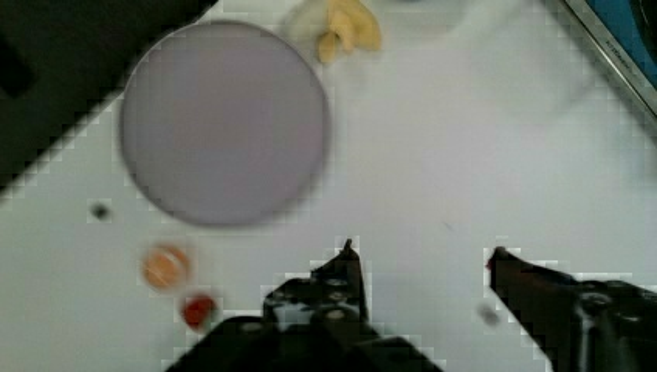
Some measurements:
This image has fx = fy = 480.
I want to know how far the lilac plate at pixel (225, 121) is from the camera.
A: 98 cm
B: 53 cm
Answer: B
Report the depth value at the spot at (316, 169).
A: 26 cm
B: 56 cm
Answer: B
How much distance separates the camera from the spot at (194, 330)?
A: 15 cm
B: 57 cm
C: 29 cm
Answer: B
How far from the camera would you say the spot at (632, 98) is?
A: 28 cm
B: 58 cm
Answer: B
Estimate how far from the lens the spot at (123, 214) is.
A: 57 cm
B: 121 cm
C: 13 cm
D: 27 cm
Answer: A
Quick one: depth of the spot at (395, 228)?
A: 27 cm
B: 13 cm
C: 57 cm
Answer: C
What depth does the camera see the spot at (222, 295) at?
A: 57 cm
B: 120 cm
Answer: A
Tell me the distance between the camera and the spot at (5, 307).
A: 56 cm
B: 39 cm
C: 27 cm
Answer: A
